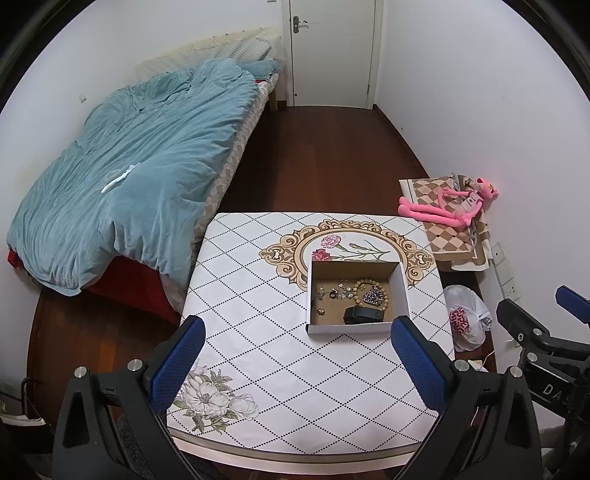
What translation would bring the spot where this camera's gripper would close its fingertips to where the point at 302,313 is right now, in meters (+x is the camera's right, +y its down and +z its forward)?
(0.011, 0.086, 0.296)

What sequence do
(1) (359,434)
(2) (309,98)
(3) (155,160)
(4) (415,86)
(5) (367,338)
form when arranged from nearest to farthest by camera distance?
(1) (359,434) → (5) (367,338) → (3) (155,160) → (4) (415,86) → (2) (309,98)

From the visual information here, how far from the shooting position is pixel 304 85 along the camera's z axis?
1873 mm

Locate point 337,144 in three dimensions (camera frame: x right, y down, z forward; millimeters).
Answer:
(311, -814, 1584)

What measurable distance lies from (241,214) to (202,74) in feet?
4.878

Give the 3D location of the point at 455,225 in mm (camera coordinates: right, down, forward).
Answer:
(697, -110, 814)

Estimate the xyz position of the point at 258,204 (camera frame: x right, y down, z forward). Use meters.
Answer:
(-0.213, -0.261, 1.230)

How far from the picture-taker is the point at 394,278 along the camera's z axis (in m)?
0.421

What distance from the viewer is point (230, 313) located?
1.403 ft

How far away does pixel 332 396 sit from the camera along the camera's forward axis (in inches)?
13.19

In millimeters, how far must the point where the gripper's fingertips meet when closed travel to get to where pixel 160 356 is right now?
81

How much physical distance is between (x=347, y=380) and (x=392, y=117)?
6.930 ft

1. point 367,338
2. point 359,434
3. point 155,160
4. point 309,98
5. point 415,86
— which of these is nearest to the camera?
point 359,434

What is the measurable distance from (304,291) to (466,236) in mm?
830

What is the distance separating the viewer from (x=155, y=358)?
69mm

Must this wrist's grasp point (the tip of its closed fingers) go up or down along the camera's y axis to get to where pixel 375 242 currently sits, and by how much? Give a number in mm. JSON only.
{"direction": "up", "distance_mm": 56}

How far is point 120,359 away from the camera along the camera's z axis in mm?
728

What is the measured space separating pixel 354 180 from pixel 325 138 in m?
0.558

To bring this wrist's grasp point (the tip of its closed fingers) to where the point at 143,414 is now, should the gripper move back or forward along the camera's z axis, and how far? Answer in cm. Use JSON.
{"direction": "back", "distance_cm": 8.9}

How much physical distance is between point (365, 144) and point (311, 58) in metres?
1.094

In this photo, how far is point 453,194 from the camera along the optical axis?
0.851 meters

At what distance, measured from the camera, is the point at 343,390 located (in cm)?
34.0

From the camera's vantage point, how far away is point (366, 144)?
5.228ft

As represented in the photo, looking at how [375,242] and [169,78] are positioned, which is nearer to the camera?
[375,242]

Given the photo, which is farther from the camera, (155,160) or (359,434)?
(155,160)

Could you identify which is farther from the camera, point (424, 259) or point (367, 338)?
point (424, 259)

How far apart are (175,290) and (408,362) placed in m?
0.546
